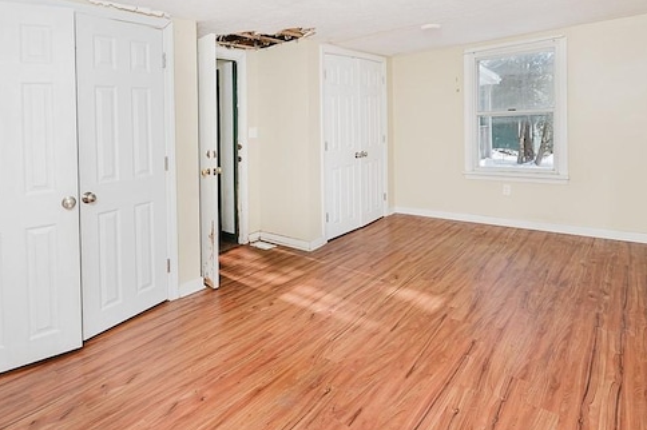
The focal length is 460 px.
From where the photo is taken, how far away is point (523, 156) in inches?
218

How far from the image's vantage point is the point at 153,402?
2.13m

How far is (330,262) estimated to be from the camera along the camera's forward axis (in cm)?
440

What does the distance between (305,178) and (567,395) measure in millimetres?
3328

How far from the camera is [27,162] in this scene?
8.01 feet

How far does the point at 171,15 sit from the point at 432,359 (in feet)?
9.37

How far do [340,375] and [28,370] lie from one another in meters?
1.68

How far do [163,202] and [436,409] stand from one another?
7.51 feet

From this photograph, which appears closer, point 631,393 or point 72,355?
point 631,393

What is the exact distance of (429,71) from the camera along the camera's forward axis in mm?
6071

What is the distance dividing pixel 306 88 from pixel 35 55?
2.78 meters

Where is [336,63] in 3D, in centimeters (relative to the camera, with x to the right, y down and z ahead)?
(14, -171, 522)

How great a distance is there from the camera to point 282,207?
520 centimetres

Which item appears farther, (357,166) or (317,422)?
(357,166)

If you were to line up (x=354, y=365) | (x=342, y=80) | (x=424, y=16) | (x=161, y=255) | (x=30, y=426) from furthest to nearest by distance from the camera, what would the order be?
(x=342, y=80)
(x=424, y=16)
(x=161, y=255)
(x=354, y=365)
(x=30, y=426)

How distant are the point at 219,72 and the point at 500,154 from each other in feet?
11.5

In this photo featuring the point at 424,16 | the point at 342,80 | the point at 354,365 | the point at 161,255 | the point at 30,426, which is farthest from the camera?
the point at 342,80

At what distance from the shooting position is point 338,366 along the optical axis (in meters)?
2.44

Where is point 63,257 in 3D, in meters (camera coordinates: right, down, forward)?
(-1.49, 0.24, 2.60)

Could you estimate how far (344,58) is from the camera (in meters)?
5.36

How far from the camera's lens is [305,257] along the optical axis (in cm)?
463

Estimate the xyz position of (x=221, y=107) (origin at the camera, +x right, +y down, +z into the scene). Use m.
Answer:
(-1.20, -1.26, 5.37)

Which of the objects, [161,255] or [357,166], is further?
[357,166]
